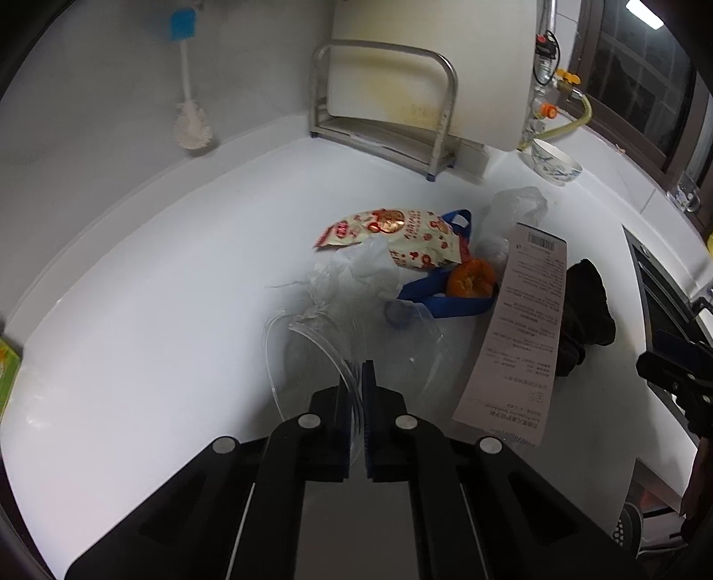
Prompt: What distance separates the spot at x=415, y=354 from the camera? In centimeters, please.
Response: 17.7

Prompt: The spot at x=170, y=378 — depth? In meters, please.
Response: 0.153

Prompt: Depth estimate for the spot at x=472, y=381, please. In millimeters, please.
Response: 142

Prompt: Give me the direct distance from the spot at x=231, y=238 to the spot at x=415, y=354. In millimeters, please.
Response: 192

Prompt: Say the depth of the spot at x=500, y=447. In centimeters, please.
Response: 6.2

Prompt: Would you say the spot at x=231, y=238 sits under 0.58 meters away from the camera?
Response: yep

